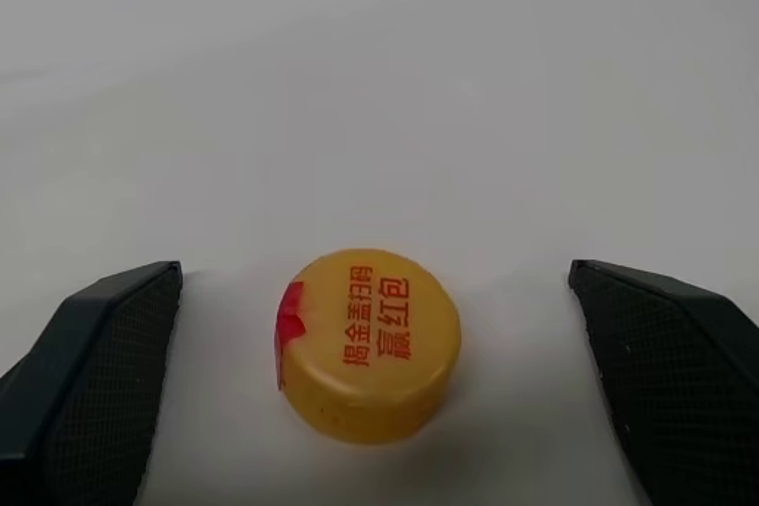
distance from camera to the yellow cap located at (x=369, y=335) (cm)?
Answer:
9.0 cm.
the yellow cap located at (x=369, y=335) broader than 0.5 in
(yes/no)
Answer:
Yes.
